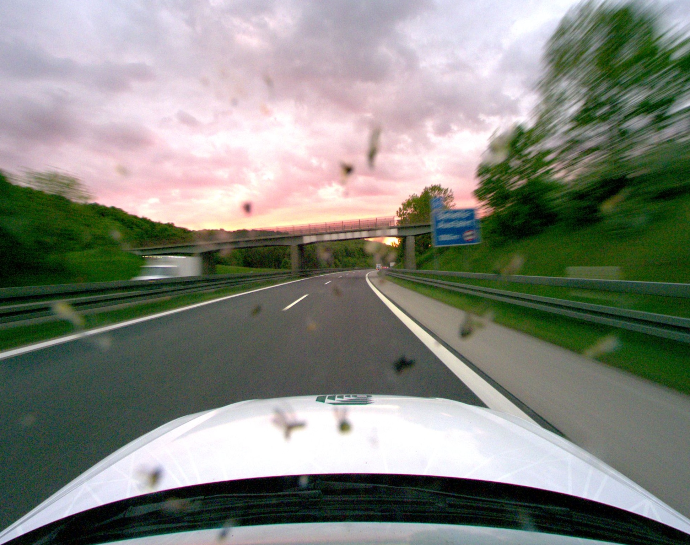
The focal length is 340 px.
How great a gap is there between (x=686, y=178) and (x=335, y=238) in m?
34.3

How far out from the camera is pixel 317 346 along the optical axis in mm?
6651

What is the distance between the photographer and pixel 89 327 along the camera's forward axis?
8920 millimetres

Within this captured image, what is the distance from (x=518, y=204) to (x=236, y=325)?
2482cm

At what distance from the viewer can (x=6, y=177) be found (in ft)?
77.4

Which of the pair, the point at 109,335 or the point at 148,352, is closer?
the point at 148,352

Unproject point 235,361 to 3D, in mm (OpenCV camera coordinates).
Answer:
(-1803, 1430, 5662)

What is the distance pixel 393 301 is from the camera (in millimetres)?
14629

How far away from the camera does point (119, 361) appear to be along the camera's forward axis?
5667 mm

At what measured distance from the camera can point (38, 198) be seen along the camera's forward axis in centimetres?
2953

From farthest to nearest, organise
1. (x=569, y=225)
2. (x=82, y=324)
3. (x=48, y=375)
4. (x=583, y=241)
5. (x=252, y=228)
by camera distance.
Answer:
(x=252, y=228)
(x=569, y=225)
(x=583, y=241)
(x=82, y=324)
(x=48, y=375)

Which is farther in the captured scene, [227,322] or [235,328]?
[227,322]

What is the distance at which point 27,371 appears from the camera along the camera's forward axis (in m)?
5.12

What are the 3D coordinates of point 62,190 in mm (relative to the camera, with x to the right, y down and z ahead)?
(-23969, -6870, 28581)

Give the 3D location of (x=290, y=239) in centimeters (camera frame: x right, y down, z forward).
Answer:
(-744, -449, 4686)

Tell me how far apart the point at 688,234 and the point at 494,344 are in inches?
342

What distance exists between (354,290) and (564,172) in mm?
13253

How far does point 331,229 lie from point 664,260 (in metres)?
37.8

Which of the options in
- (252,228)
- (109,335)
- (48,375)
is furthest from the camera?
(252,228)

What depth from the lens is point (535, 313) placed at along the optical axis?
8771mm

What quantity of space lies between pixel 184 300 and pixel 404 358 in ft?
41.9

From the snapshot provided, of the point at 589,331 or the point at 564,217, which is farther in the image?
the point at 564,217

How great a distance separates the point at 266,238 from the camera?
153 feet
